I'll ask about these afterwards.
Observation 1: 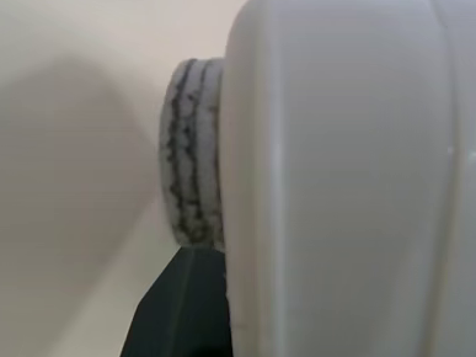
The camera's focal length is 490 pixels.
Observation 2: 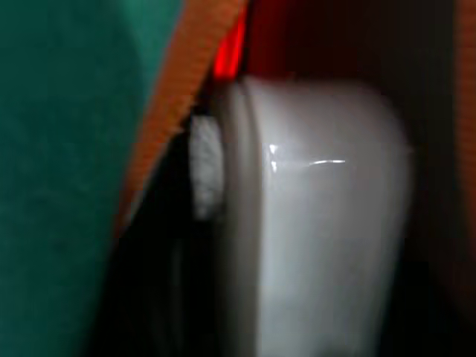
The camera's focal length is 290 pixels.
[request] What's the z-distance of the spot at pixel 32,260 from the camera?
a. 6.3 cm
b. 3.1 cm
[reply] b. 3.1 cm
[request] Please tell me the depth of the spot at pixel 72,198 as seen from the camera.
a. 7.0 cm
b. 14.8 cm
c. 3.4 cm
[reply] c. 3.4 cm
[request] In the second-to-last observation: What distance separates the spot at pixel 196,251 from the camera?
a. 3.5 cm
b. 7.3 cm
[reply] b. 7.3 cm
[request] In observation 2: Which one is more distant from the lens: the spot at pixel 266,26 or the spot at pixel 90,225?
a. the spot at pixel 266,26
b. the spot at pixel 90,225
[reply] a. the spot at pixel 266,26
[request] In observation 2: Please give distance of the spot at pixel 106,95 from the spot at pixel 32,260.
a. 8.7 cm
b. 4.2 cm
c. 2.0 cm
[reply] c. 2.0 cm
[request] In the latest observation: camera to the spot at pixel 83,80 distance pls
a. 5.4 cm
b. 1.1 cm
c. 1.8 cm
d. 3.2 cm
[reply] d. 3.2 cm
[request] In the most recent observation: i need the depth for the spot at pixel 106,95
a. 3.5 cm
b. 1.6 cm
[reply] a. 3.5 cm
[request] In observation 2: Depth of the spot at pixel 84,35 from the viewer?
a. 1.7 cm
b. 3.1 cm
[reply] b. 3.1 cm
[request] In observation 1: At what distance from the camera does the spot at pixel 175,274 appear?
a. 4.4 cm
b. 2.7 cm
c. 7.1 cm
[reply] c. 7.1 cm
